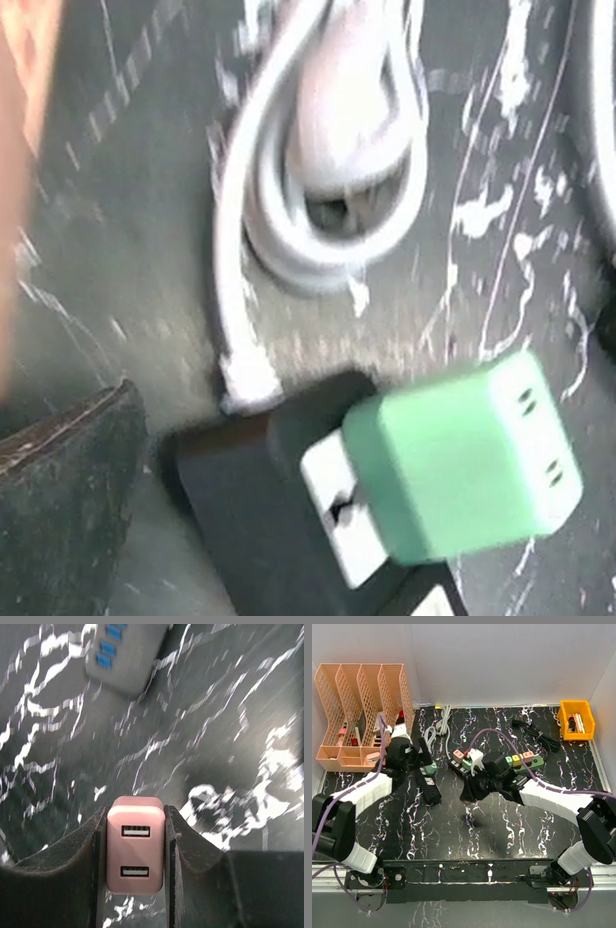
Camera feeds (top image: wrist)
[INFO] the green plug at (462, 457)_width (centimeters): 5
